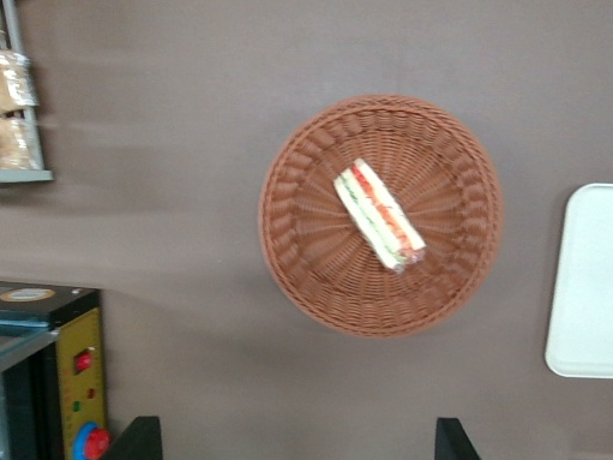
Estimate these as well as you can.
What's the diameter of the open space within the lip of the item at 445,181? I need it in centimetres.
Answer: about 27.4 cm
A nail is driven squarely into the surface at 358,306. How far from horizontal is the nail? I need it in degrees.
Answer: about 43 deg
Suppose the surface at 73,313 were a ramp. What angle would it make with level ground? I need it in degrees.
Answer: about 88 deg
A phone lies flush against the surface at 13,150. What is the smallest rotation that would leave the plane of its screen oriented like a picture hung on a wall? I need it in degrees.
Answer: about 83 deg
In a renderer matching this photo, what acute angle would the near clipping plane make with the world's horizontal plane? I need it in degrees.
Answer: about 10 deg
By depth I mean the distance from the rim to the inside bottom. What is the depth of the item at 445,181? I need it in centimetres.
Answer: about 4.7 cm
